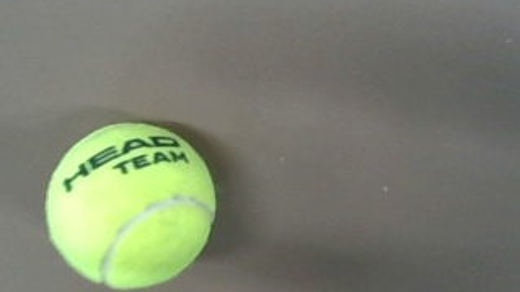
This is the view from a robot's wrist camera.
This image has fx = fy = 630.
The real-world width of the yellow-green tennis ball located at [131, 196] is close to 6 cm.
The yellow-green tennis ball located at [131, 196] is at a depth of 22 cm.
